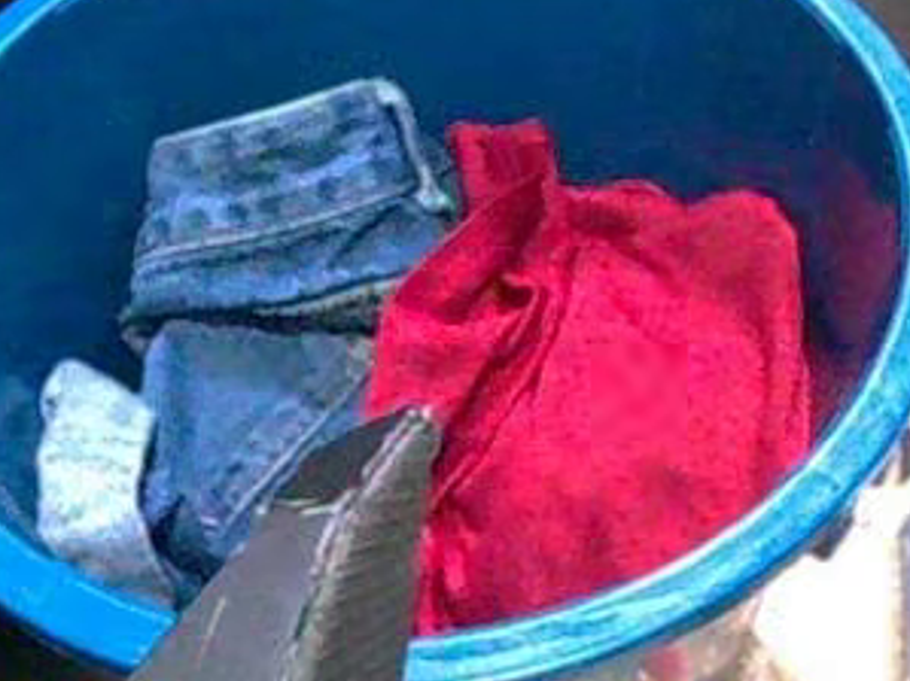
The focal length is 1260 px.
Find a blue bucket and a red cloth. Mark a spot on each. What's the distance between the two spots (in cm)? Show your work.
Blue bucket: pixel (689, 59), depth ~ 47.4 cm
Red cloth: pixel (601, 338), depth ~ 47.3 cm
Difference in the image plane ~ 11.0 cm
Depth difference = 47.4 - 47.3 = 0.1 cm
Distance = sqrt(difference in the image plane**2 + depth difference**2) = sqrt(11.0**2 + 0.1**2) = 11.0 cm
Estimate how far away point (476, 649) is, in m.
0.256
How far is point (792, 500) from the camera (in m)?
0.288
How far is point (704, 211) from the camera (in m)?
0.485
